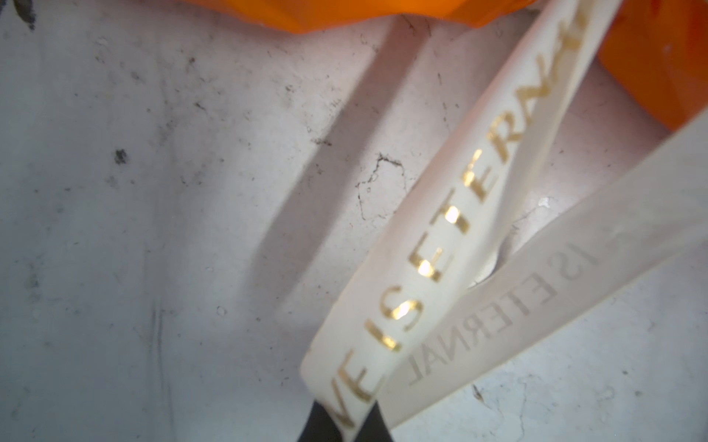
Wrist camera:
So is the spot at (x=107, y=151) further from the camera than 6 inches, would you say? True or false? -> False
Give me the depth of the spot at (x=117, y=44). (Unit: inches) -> 3.9
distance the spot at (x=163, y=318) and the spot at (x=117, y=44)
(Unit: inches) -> 4.2
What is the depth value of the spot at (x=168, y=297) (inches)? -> 4.2
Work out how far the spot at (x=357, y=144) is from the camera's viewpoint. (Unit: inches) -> 3.9
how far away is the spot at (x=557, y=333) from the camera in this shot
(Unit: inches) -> 4.0
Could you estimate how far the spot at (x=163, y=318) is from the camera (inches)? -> 4.3
